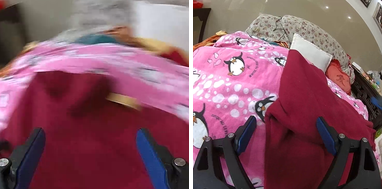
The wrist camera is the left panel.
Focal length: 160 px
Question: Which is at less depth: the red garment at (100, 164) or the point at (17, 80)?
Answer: The red garment at (100, 164) is nearer the lens.

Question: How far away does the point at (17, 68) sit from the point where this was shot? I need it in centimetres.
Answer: The depth is 52.5 centimetres.

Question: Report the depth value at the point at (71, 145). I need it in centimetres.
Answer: It's about 23.4 centimetres away.

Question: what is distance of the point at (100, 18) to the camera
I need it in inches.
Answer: Approximately 30.9 inches.

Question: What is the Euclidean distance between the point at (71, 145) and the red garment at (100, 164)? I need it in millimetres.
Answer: Looks like 54 millimetres.

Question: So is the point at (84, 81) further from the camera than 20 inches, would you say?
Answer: no

